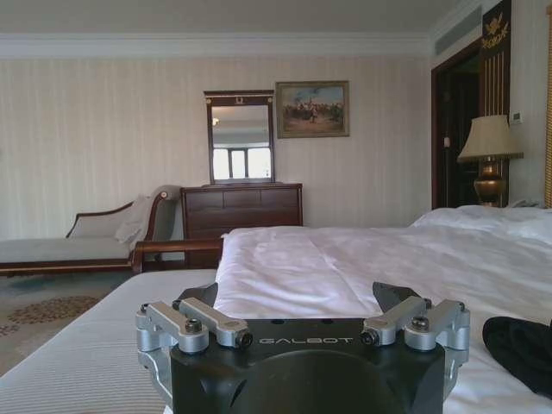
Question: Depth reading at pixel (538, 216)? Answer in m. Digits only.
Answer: 1.30

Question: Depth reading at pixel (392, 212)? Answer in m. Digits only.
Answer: 3.88

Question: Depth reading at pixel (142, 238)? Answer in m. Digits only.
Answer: 2.96

